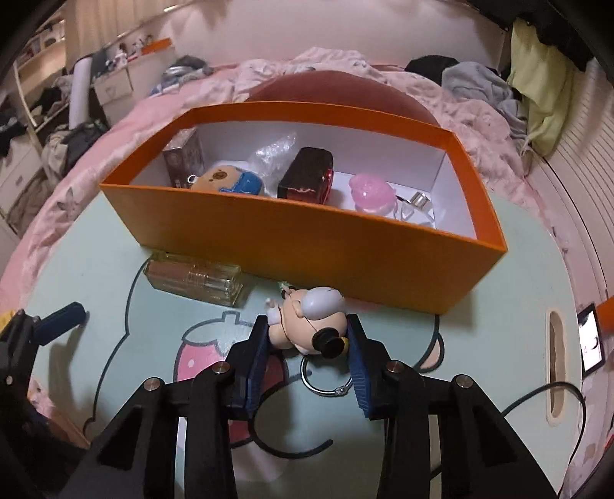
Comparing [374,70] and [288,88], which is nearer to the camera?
[288,88]

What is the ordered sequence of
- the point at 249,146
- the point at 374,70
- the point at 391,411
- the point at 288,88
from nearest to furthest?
the point at 391,411 → the point at 249,146 → the point at 288,88 → the point at 374,70

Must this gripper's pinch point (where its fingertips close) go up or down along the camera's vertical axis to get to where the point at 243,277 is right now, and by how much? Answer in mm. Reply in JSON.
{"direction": "up", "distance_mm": 26}

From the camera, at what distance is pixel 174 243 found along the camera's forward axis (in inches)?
5.42

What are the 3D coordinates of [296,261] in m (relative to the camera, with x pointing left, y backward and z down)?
(0.005, -0.119, 0.001)

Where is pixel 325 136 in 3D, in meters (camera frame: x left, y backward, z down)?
(-0.015, -0.175, -0.103)

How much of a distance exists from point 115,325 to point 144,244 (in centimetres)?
6.9

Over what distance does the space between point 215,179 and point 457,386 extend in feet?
0.571

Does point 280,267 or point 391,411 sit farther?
point 280,267

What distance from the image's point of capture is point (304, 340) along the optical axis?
0.327 feet

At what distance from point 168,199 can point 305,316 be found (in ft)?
0.289

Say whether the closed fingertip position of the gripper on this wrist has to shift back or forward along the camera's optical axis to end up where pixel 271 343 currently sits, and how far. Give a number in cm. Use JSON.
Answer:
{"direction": "back", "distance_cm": 1.8}

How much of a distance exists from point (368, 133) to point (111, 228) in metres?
0.259

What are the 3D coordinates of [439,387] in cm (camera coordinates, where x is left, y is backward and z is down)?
(-4.8, -6.6, 4.5)

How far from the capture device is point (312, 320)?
0.101m

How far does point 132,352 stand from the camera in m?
0.113

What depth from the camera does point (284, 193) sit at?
139mm

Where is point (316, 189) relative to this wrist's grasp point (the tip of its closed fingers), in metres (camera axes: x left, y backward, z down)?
(-0.005, -0.009, -0.080)

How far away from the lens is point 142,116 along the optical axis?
725mm

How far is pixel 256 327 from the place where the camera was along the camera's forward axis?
0.106m

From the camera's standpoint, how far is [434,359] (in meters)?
0.114

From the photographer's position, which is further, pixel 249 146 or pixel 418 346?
pixel 249 146

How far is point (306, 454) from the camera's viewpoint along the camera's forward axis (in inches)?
3.45

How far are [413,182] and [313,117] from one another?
0.103m

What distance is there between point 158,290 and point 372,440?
161 mm

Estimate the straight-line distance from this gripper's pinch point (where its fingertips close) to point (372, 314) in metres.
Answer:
0.038

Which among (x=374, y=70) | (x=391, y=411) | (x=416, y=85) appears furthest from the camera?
(x=416, y=85)
